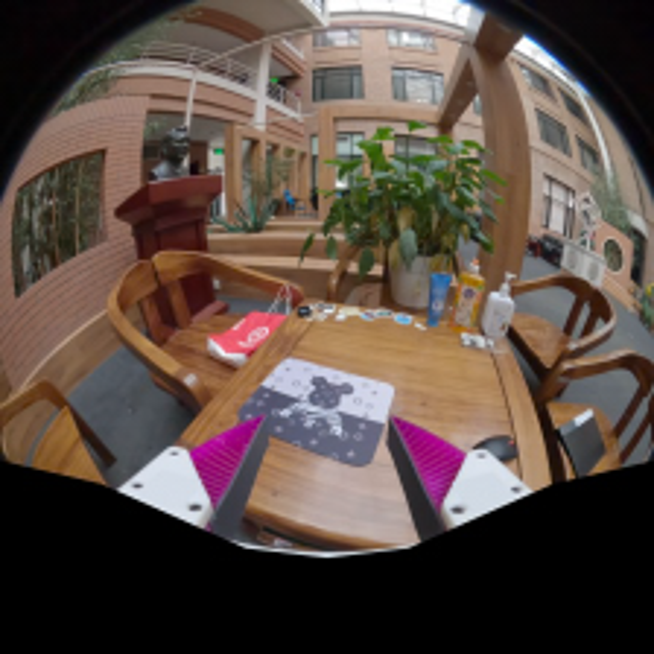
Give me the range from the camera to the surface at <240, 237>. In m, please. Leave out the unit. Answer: 2.475
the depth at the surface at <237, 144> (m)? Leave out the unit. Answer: 4.236
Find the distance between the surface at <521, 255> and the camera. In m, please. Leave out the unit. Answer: 1.370
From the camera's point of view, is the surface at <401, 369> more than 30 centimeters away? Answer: yes
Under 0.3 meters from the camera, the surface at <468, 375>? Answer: no
